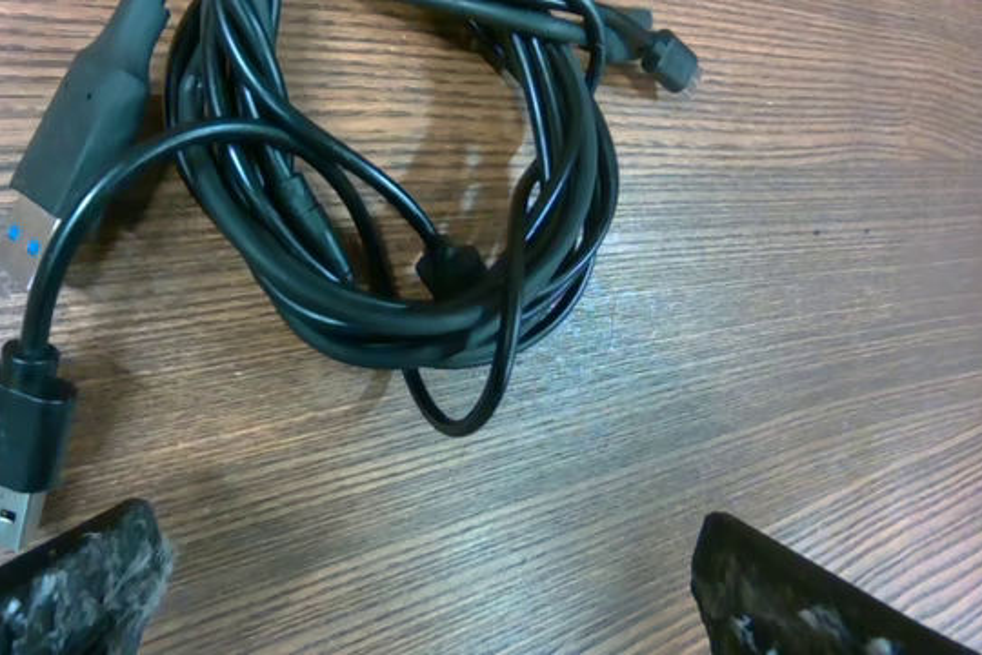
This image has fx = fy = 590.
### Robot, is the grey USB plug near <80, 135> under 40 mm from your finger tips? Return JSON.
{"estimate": false}

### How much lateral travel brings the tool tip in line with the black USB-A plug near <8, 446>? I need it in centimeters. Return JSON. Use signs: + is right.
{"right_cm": -6.2}

